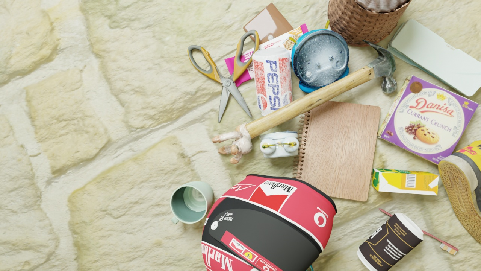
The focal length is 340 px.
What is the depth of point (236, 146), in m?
0.739
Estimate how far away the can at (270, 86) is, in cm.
73.9
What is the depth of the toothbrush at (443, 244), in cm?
75.7
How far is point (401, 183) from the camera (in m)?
0.713
